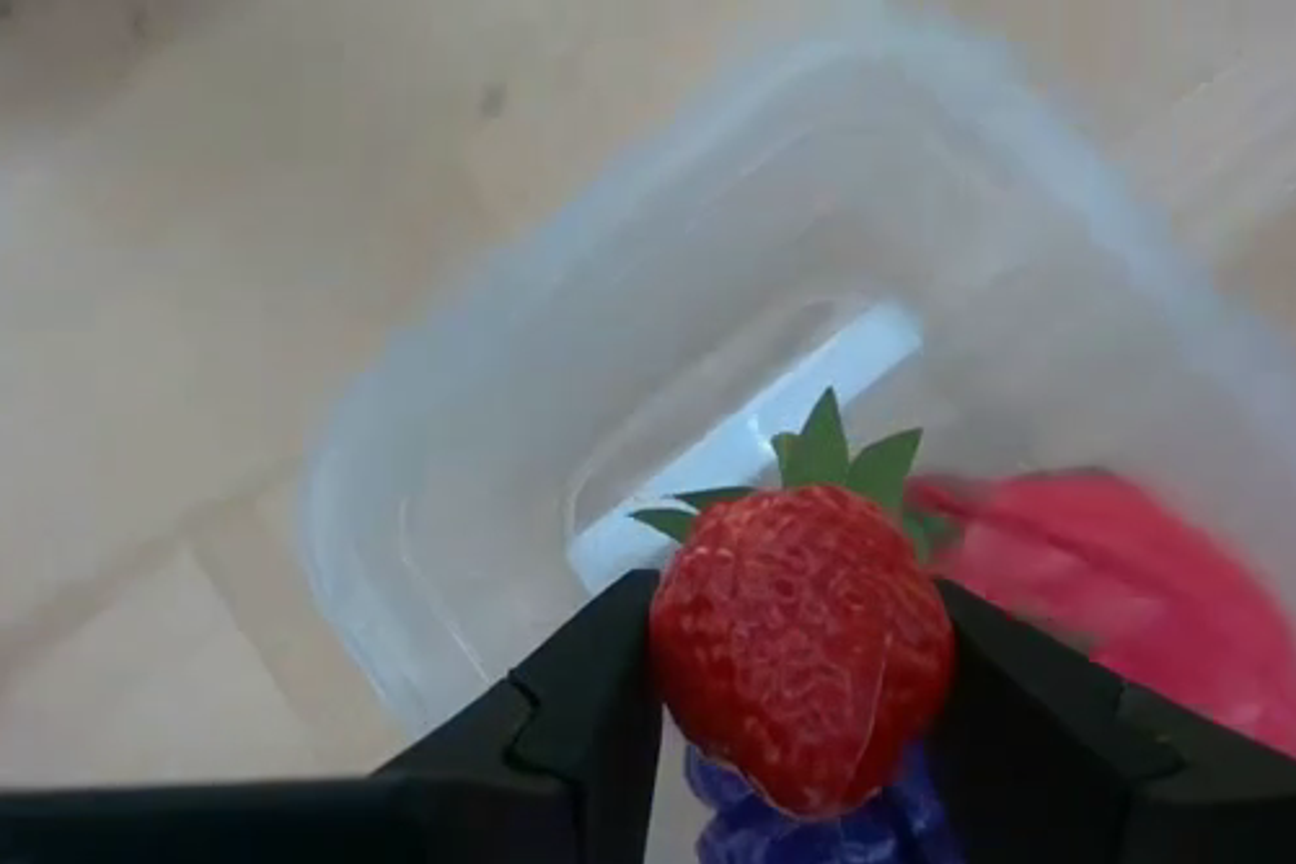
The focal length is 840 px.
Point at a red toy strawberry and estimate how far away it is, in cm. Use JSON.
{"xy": [800, 629], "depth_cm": 7.8}
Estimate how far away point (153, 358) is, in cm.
17.9
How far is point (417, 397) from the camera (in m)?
0.173
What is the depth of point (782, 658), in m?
0.077
